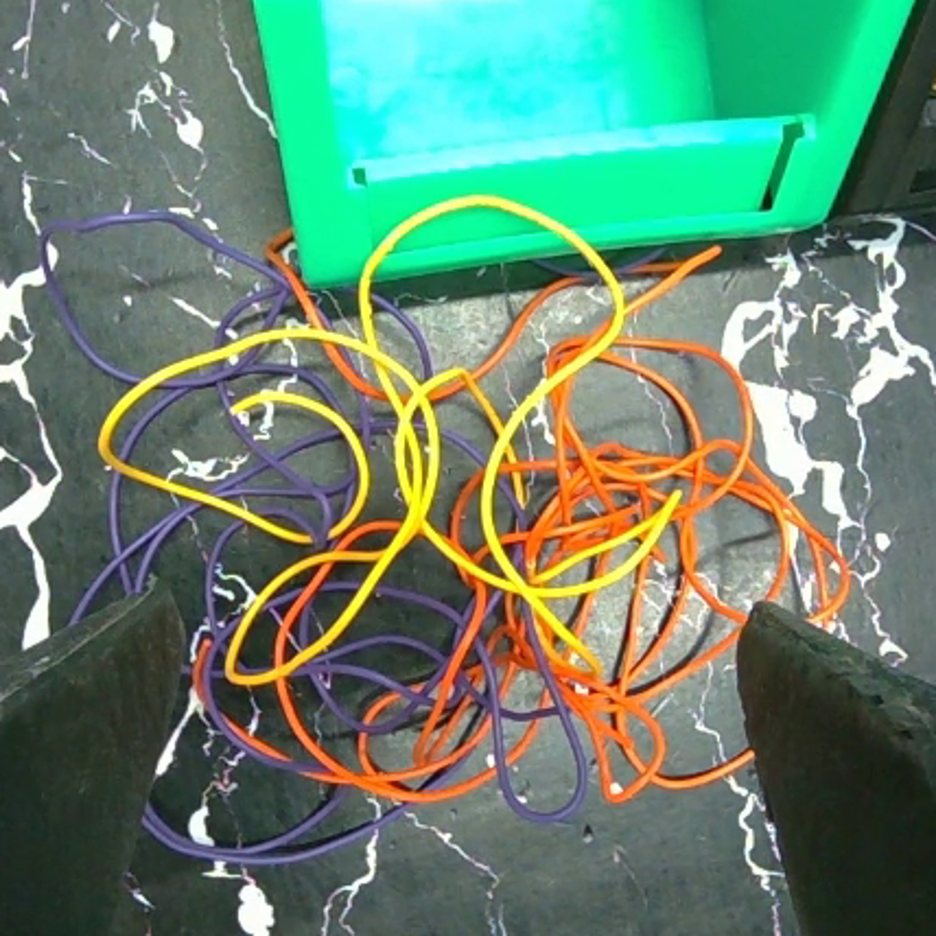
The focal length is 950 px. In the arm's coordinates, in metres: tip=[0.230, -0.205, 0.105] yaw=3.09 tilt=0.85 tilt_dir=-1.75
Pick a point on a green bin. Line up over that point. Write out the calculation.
Green bin: pixel (628, 97)
Going straight down, the gripper lands at: (404, 561)
Offset right in the picture ≈ 0.056 m
Offset up in the picture ≈ 0.116 m
Picture right, in the arm's axes = (cos(yaw), sin(yaw)) = (cos(3.09), sin(3.09)) = (-0.999, 0.052)
Picture up, in the arm's axes = (-sin(yaw), cos(yaw)) = (-0.052, -0.999)
Move = offset right * picture right + offset up * picture up = 0.056 * (-0.999, 0.052) + 0.116 * (-0.052, -0.999) = (-0.062, -0.113) m
New position = tip + move = (0.230, -0.205) + (-0.062, -0.113) = (0.168, -0.318) m
Distance to move = sqrt((-0.062)^2 + (-0.113)^2) = 0.129 m
Lined up already (within 0.02 m)? 0.129 >= 0.02, so no
